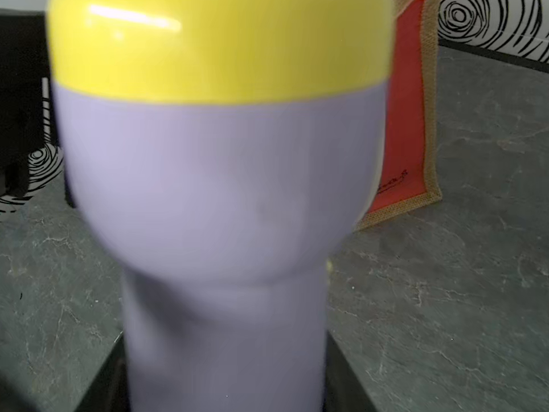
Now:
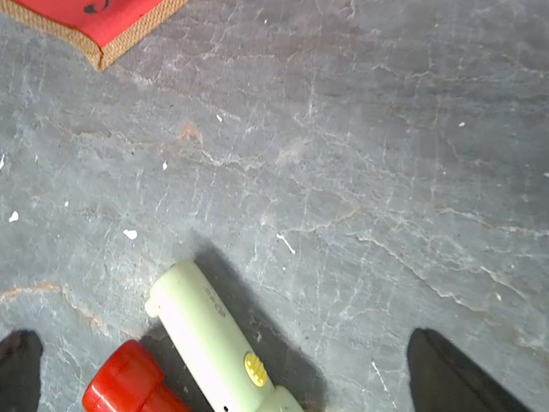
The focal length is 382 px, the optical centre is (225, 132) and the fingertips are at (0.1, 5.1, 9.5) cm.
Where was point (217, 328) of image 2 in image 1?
out of view
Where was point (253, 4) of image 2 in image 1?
[344, 272]
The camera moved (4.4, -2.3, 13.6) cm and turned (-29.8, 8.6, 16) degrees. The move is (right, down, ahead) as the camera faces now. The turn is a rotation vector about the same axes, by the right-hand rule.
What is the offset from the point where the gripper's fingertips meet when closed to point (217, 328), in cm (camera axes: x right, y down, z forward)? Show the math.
Match in image 1: out of view, so can't triangulate
Depth by eye: about 22.2 cm
Right of the camera: about -0.5 cm
Down from the camera: about 10.6 cm
From the fingertips = (right, down, depth) - fingertips = (-0.5, 10.6, 22.2) - (0.1, 5.1, 9.5) = (-0.6, 5.5, 12.7) cm
If I closed now, would that point be between the fingertips? no
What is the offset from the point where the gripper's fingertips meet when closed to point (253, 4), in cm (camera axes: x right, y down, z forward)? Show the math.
Match in image 1: (344, 272)
Lens distortion: small, but non-square pixels can throw off triangulation
Depth by eye: about 27.6 cm
Right of the camera: about 2.0 cm
Down from the camera: about -8.6 cm
From the fingertips = (right, down, depth) - fingertips = (2.0, -8.6, 27.6) - (0.1, 5.1, 9.5) = (1.9, -13.7, 18.1) cm
If I closed now, would that point be between the fingertips? no
